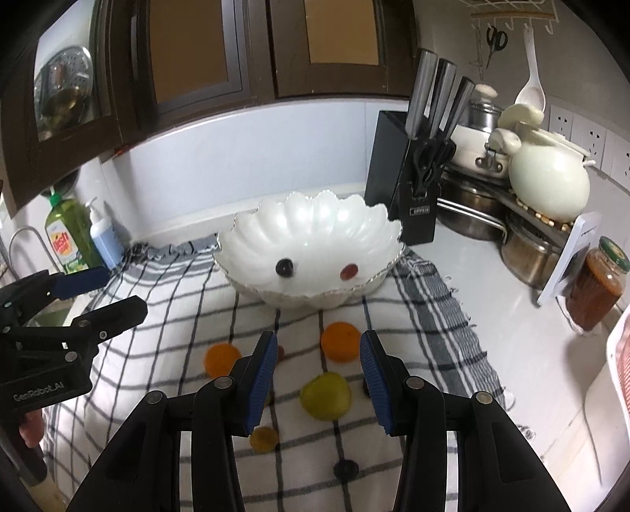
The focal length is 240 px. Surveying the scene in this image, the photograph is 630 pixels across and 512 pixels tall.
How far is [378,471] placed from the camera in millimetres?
160

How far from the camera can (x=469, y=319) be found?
0.28 meters

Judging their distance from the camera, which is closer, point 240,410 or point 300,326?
point 240,410

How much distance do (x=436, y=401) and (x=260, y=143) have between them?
1.602ft

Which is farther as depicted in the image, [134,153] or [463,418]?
[134,153]

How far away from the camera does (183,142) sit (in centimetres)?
37.5

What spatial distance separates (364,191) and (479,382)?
445 mm

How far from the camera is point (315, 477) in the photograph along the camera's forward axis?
161 mm

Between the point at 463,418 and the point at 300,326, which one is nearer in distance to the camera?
the point at 463,418

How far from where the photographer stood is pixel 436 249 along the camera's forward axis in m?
0.41

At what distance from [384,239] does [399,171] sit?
10.9 centimetres

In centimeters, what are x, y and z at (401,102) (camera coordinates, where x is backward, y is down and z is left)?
(-44.0, -39.2, -19.1)

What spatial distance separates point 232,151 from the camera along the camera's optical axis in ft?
1.37

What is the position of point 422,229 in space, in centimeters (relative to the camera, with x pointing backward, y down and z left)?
(-40.2, -7.4, -18.6)

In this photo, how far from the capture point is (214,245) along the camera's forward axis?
46.2cm

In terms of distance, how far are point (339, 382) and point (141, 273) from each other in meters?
0.46

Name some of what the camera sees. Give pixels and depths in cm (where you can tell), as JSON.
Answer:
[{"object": "sauce jar", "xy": [599, 288]}, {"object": "small yellow fruit", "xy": [264, 438], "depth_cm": 17.9}, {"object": "black knife block", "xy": [410, 185], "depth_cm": 35.7}, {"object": "cream kettle", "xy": [551, 177]}, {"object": "white scalloped bowl", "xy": [311, 228], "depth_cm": 45.6}, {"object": "green fruit", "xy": [326, 396], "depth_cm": 19.0}]

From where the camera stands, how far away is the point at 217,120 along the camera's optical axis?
0.37 metres
